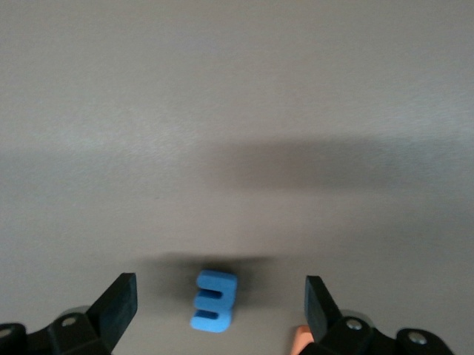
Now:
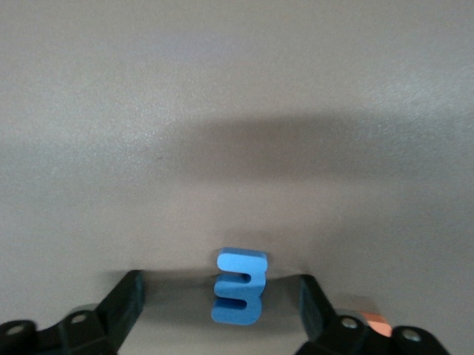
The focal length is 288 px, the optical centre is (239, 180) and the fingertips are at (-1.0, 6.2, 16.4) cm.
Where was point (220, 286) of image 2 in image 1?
[198, 300]
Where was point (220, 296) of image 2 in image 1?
[198, 309]
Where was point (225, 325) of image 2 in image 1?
[202, 331]
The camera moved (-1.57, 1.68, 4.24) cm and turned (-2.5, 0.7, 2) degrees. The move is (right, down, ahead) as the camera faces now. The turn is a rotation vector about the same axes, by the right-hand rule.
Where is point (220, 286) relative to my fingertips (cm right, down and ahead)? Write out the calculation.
Same point in image 1: (198, 300)
Lens distortion: small
Without the rotation = (198, 300) rotated by (2.5, -0.7, -2) degrees = (199, 287)
Shift in x = 199 - 220 = -21 px
Pixels from centre = 199 - 239 = -40 px
Depth = (focal length * move right - pixels from centre * move ahead) / shift = (288 * (-1.57) - (-40) * 4.24) / (-21) = (-452.16 - (-169.6)) / (-21) = -282.56 / (-21) = 13.5 cm
Right of the camera = (x - centre x) * depth / focal length = (220 - 239) * 13.5 / 288 = -0.9 cm
Down from the camera = (y - centre y) * depth / focal length = (286 - 180) * 13.5 / 288 = 5.0 cm
From the fingertips = (right, down, depth) - fingertips = (-0.9, 5.0, 13.5) - (-1.0, 6.2, 16.4) = (0.1, -1.2, -2.9) cm
If I closed now, would that point be between the fingertips? maybe
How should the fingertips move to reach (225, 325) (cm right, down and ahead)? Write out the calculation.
Same point in image 1: (202, 331)
Lens distortion: small
Without the rotation = (202, 331) rotated by (2.5, -0.7, -2) degrees = (204, 317)
Shift in x = 204 - 225 = -21 px
Pixels from centre = 204 - 239 = -35 px
Depth = (focal length * move right - pixels from centre * move ahead) / shift = (288 * (-1.57) - (-35) * 4.24) / (-21) = (-452.16 - (-148.4)) / (-21) = -303.76 / (-21) = 14.5 cm
Right of the camera = (x - centre x) * depth / focal length = (225 - 239) * 14.5 / 288 = -0.7 cm
Down from the camera = (y - centre y) * depth / focal length = (325 - 180) * 14.5 / 288 = 7.3 cm
From the fingertips = (right, down, depth) - fingertips = (-0.7, 7.3, 14.5) - (-1.0, 6.2, 16.4) = (0.3, 1.1, -1.9) cm
If I closed now, would that point be between the fingertips? yes
